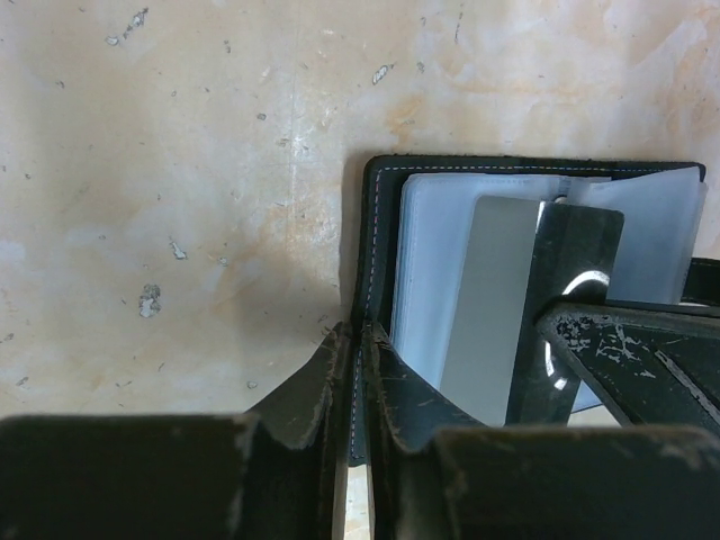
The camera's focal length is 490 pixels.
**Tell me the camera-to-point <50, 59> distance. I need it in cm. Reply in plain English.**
Depth: 10.0 centimetres.

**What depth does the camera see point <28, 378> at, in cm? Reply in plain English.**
Looks like 11.7 centimetres.

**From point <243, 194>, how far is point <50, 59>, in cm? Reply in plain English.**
Around 5.0 centimetres.

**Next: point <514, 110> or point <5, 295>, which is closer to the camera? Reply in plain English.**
Should be point <5, 295>.

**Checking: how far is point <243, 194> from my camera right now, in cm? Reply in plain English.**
12.6 centimetres.

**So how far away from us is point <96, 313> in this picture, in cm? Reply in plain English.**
About 11.9 centimetres.

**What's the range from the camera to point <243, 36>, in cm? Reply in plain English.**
The depth is 11.4 centimetres.

